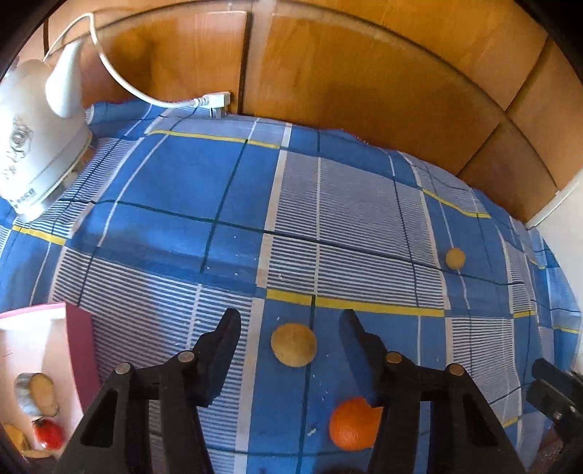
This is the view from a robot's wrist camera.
| camera depth of the tan round fruit at x=293, y=345 | 12.1 cm |
| required jaw opening for the tan round fruit at x=293, y=345 | 2.7 cm |
| measured depth of the blue checked cloth at x=219, y=204 | 17.1 cm |
